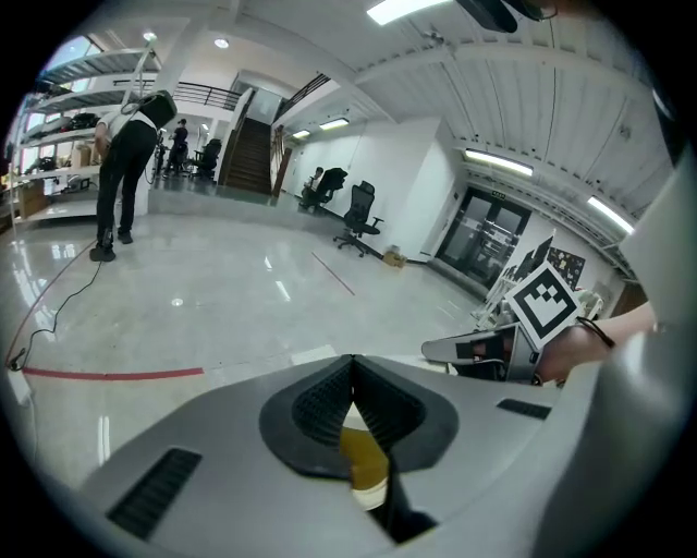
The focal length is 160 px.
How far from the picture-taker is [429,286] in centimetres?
264.1

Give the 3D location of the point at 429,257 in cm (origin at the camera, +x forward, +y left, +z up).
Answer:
(430.1, -223.6, 55.2)

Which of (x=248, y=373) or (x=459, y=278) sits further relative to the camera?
(x=459, y=278)

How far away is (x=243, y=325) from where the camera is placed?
73.7 centimetres

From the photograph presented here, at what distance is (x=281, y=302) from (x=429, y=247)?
13.217 ft

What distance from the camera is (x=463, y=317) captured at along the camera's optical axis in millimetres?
1966

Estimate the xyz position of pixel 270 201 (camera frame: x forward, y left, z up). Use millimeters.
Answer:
(2778, 1499, 1454)

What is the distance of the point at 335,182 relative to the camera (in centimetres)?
315.2

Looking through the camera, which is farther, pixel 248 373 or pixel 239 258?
pixel 239 258

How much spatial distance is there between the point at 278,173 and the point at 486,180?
16.833 feet

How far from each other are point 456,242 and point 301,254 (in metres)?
4.241

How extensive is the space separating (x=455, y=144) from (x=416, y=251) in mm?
2423

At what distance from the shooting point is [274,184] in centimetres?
356.1

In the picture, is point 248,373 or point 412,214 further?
point 412,214

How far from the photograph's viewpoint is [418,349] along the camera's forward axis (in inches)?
42.63

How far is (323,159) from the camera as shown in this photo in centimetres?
420.5

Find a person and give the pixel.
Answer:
[126,162]

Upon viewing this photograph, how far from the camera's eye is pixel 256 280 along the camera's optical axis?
3.617ft
